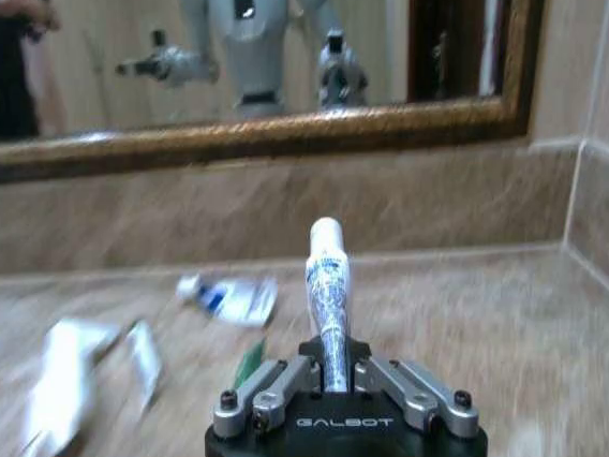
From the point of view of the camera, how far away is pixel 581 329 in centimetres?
37.7

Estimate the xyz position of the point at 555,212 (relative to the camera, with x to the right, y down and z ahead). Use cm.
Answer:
(38.0, -1.8, 51.3)

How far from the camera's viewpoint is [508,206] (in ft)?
1.698

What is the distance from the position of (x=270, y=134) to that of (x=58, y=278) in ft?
1.404

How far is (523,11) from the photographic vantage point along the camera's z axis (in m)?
0.415

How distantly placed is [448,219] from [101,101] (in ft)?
7.864

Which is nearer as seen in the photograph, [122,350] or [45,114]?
[122,350]

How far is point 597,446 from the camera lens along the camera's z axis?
0.894 feet

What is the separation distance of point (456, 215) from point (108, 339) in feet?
1.674

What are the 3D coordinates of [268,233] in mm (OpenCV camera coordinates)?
(-58, 6, 568)

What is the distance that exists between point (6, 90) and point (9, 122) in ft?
0.305

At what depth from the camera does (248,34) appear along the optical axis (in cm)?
108.2

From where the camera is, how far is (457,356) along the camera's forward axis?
0.361 metres

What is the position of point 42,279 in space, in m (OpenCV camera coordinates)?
(-0.457, 0.067, 0.617)

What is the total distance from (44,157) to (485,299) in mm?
660

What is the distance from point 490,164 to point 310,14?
2.611ft

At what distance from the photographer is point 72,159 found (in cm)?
54.8

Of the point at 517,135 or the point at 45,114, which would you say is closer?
the point at 517,135

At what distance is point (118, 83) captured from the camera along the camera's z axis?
2.418 m

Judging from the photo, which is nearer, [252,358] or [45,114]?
[252,358]

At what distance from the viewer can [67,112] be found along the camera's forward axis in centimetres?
200.4

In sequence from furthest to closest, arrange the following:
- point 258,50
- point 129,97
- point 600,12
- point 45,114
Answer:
point 129,97 → point 45,114 → point 258,50 → point 600,12

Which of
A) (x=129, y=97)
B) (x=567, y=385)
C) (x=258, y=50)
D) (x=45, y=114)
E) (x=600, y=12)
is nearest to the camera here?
(x=567, y=385)
